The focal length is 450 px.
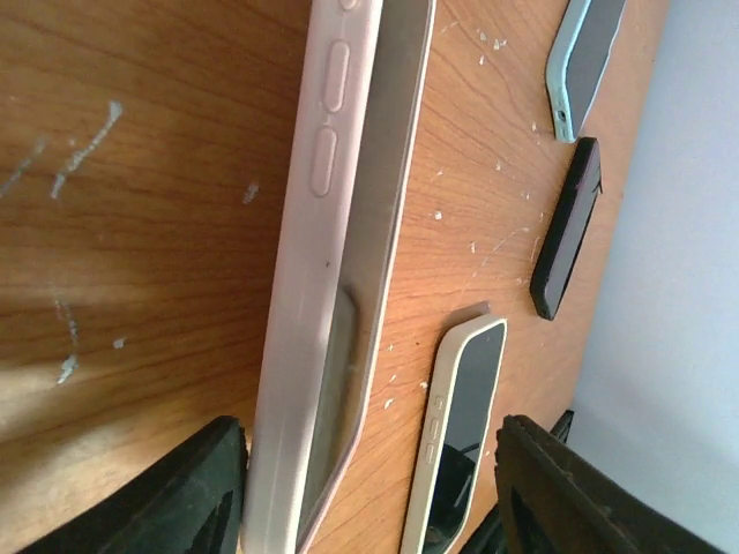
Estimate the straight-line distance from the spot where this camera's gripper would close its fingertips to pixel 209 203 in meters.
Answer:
0.064

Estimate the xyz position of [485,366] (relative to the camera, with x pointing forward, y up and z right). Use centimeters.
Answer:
(25.6, -5.0, 6.8)

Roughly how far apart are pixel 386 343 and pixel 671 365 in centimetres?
68.0

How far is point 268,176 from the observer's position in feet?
0.372

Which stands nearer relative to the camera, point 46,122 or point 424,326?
point 46,122

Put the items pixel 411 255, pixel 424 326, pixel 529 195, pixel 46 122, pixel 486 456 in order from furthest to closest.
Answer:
pixel 486 456 > pixel 529 195 > pixel 424 326 > pixel 411 255 > pixel 46 122

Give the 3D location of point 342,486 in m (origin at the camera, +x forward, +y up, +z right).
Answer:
(0.180, -0.083, -0.009)

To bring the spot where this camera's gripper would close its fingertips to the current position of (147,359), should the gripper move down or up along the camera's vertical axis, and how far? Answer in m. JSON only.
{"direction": "up", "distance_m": 0.017}

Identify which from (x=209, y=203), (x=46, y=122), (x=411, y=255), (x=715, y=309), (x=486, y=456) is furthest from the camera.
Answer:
(x=715, y=309)

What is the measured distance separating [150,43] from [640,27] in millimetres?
585

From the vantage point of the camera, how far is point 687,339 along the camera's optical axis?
26.19 inches

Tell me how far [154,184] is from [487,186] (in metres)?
0.180

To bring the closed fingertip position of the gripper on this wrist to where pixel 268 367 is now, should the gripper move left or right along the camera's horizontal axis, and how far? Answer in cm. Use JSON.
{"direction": "left", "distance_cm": 2.0}

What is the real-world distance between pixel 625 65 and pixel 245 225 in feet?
1.678

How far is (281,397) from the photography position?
3.33 inches

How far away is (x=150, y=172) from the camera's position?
8.9 cm

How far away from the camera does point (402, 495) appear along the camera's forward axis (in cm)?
23.4

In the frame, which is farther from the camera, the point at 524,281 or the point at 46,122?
the point at 524,281

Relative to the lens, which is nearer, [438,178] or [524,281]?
[438,178]

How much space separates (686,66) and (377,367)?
29.77 inches

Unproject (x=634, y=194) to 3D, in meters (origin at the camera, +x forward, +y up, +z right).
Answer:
(0.698, 0.131, 0.419)

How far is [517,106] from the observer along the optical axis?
0.244m

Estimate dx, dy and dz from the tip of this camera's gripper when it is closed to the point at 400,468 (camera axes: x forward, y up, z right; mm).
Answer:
(127, -59, 16)

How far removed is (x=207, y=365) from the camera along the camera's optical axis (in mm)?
111

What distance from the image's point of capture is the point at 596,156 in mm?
384

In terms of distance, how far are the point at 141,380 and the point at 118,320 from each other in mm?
16

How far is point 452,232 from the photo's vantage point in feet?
0.689
